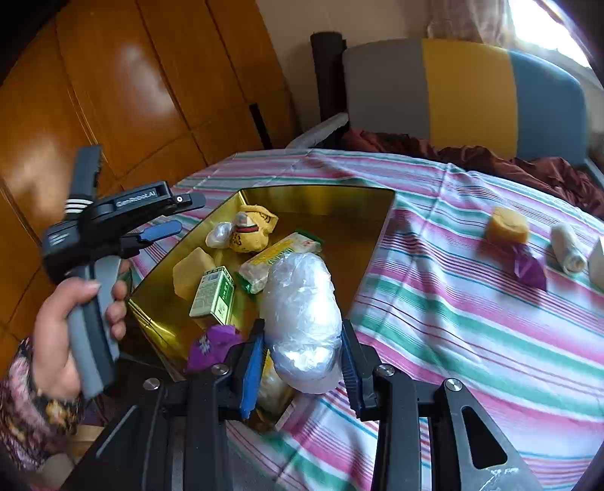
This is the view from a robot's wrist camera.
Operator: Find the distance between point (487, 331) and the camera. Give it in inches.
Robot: The depth is 6.0 in.
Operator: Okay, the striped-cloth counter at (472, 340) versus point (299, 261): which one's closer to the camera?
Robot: Point (299, 261), by the look of it.
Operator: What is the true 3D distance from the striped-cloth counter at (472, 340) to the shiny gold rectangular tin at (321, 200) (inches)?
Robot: Roughly 10.2 in.
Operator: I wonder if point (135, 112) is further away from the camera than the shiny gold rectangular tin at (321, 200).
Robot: Yep.
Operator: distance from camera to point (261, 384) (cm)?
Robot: I'd say 15.3 cm.
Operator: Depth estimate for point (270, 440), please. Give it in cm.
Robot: Depth: 14.7 cm.
